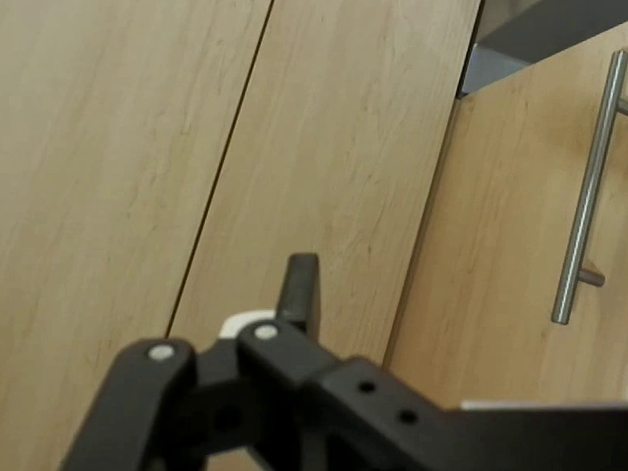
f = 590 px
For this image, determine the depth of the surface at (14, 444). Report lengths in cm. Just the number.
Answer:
66.5
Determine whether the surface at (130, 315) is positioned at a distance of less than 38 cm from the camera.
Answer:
no
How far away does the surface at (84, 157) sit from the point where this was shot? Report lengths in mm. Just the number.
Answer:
695
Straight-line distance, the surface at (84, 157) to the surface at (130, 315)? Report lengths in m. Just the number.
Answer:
0.187
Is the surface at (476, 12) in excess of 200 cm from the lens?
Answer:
no
